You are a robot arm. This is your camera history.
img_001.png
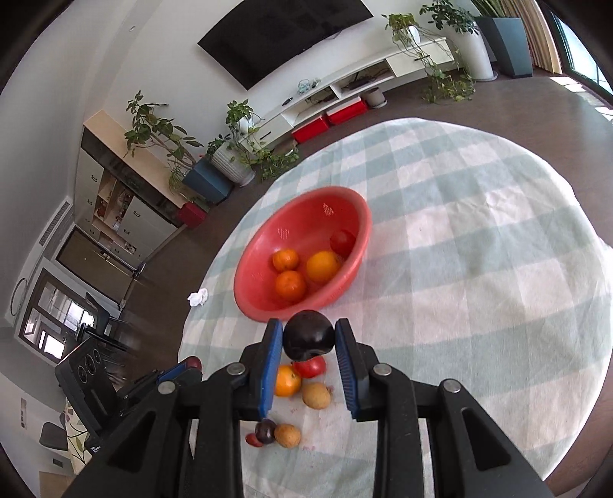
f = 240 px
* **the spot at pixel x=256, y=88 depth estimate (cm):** 172.3
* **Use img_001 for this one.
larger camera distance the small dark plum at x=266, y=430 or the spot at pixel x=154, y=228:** spot at pixel x=154, y=228
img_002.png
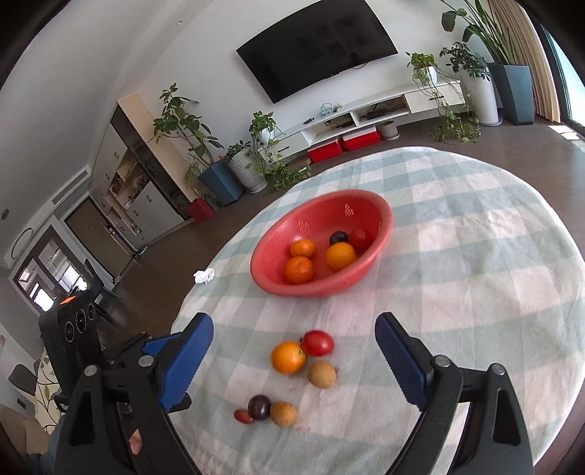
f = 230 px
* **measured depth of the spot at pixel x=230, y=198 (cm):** 262.9
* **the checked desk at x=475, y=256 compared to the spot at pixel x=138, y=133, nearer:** checked desk at x=475, y=256
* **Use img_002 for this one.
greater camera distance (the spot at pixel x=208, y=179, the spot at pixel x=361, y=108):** spot at pixel x=208, y=179
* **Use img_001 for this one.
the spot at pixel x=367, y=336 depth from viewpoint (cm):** 22.0
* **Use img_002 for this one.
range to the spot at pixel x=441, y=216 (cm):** 25.9
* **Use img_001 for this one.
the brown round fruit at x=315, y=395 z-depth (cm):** 19.3
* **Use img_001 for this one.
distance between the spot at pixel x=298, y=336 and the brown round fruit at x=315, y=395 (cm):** 11.8
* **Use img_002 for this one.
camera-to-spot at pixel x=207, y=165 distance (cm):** 249.4
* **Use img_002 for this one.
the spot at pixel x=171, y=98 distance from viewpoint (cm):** 195.0
